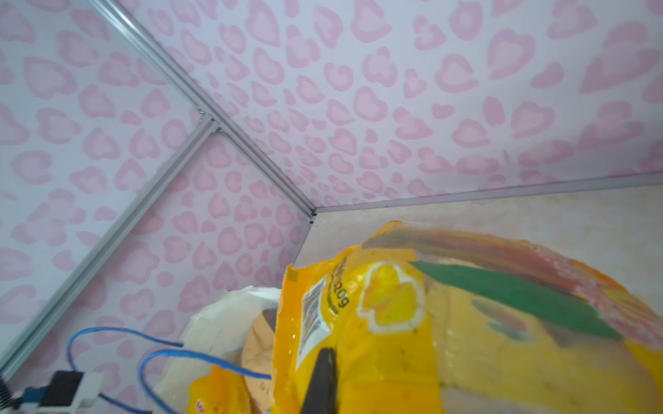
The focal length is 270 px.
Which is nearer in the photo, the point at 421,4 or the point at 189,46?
the point at 421,4

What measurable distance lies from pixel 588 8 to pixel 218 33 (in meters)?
0.58

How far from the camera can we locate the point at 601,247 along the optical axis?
370mm

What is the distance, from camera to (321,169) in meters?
0.75

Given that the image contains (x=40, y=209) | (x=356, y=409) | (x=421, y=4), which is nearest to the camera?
(x=356, y=409)

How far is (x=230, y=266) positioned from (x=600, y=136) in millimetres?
805

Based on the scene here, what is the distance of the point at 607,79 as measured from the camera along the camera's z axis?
343 millimetres

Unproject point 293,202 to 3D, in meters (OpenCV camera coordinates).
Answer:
(-0.127, -0.015, 0.904)

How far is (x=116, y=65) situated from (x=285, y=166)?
1.425 feet

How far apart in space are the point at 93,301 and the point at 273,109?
53.3cm

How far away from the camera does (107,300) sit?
56.3cm

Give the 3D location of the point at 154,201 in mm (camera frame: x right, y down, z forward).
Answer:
(-391, -11, 600)

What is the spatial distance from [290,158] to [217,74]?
0.850 feet

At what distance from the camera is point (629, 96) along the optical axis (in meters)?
0.35

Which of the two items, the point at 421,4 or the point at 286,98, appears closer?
the point at 421,4

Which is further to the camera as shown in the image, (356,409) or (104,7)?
(104,7)

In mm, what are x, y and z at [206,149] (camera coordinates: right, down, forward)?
(-332, -142, 720)

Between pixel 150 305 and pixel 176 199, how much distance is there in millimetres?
235

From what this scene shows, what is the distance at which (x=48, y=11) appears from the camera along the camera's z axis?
0.53 metres

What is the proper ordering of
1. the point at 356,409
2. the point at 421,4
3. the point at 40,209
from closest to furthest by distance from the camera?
the point at 356,409, the point at 421,4, the point at 40,209

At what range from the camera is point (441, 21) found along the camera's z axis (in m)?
0.37

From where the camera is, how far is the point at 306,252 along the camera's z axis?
78.6 centimetres

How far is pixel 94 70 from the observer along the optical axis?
571 mm
